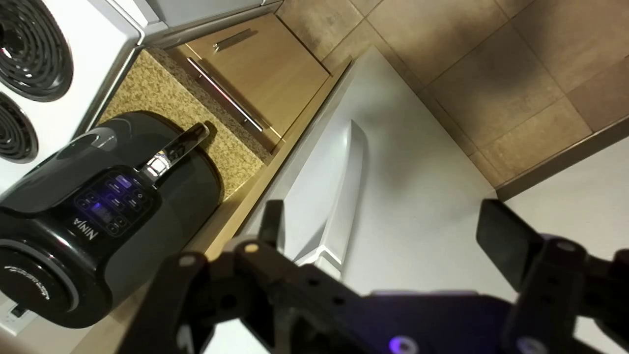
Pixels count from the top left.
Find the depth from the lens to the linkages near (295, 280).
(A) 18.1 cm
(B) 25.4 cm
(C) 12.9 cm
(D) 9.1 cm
(D) 9.1 cm
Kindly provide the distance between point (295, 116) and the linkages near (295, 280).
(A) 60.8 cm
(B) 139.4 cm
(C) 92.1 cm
(C) 92.1 cm
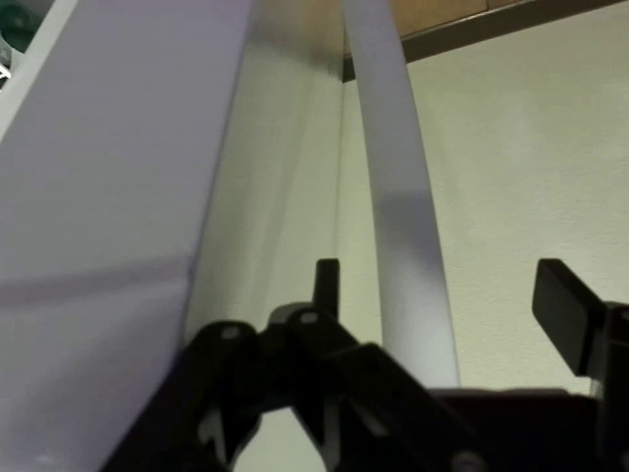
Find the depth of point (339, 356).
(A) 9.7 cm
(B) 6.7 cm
(A) 9.7 cm
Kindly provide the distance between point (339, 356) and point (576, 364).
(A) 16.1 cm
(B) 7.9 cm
(B) 7.9 cm
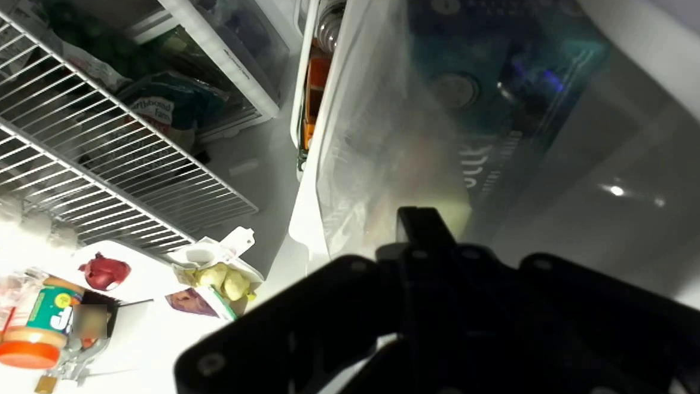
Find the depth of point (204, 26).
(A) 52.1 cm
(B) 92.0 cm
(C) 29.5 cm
(B) 92.0 cm
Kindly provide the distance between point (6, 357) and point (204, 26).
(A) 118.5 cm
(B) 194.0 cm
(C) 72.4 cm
(C) 72.4 cm
